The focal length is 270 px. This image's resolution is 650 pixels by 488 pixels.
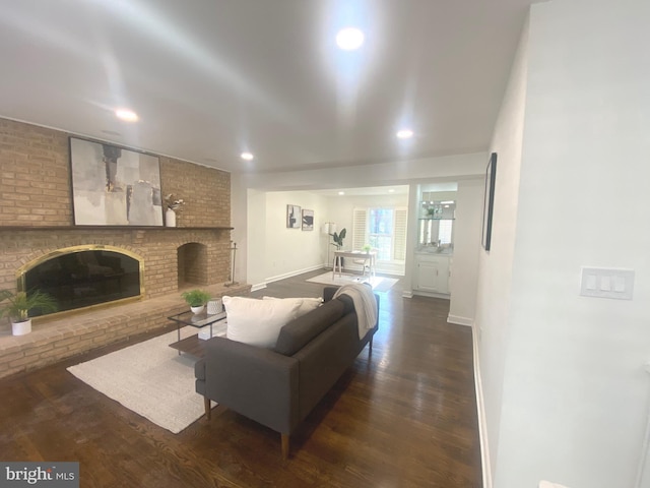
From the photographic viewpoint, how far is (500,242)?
1.62 m

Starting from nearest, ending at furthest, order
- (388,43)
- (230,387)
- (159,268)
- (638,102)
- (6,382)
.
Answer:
(638,102) < (388,43) < (230,387) < (6,382) < (159,268)

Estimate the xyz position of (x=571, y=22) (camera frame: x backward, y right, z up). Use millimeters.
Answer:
(-1095, 1004, 901)

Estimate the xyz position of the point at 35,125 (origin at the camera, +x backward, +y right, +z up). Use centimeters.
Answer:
(-285, -308, 126)

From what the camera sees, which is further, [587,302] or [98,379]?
[98,379]

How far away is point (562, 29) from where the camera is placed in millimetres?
1106

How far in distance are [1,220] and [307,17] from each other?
3.55 meters

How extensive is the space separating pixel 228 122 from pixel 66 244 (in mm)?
2471

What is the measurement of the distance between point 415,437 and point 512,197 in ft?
5.50

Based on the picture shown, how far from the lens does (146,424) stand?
6.18ft

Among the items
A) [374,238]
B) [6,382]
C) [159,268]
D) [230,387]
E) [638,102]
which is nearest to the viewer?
[638,102]

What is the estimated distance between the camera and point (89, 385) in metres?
2.30

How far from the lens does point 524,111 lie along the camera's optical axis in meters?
1.16

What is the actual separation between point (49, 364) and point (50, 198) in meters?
1.77

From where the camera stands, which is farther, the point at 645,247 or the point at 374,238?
the point at 374,238

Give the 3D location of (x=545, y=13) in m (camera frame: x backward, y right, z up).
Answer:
(-1.13, 0.93, 0.97)

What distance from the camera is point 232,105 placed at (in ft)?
7.41

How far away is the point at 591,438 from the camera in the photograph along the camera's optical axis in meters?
1.16

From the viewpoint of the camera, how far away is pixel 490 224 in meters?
2.15

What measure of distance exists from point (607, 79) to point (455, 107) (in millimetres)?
1224

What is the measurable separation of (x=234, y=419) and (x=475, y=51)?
285cm

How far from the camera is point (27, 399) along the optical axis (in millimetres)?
2104

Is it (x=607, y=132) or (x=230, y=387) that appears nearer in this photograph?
(x=607, y=132)
